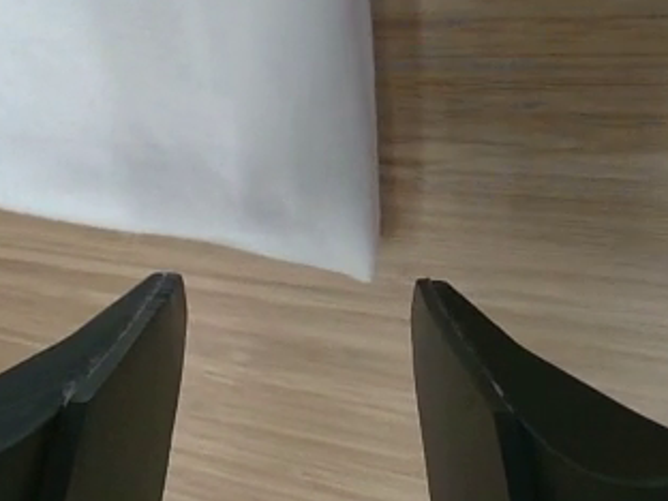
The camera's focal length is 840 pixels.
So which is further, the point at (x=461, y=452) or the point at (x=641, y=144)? point at (x=641, y=144)
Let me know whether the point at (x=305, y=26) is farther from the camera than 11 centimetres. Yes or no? Yes
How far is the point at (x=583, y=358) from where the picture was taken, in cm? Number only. 17.3
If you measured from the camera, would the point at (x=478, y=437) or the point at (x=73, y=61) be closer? point at (x=478, y=437)
